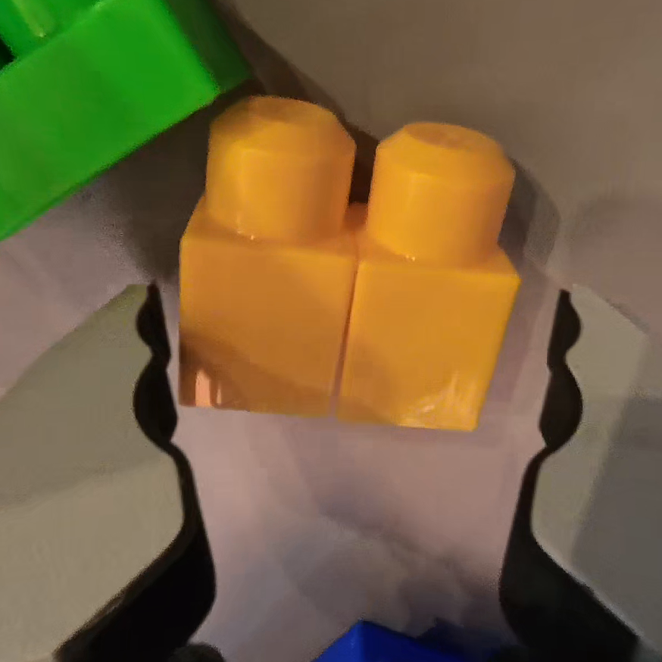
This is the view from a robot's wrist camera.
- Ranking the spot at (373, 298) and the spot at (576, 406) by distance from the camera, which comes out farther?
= spot at (373, 298)
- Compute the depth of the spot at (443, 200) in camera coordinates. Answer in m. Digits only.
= 0.108
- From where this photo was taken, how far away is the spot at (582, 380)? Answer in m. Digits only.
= 0.093
